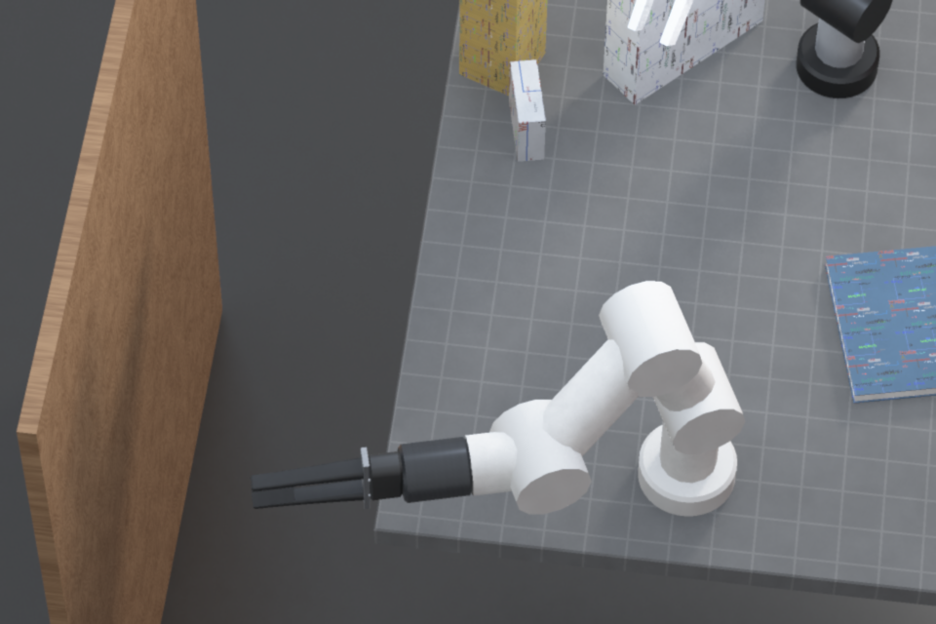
depth excess of pixel (684, 583) over pixel (662, 86): 0.66 m
depth excess of pixel (240, 232) over pixel (668, 290): 1.49 m
lens-to-box at (526, 110) distance: 4.01 m
measured depth of pixel (705, 508): 3.80 m
camera range to pixel (90, 145): 3.91 m
pixel (687, 565) depth from viewpoint: 3.78 m
distance from the box at (526, 110) to pixel (705, 508): 0.50 m
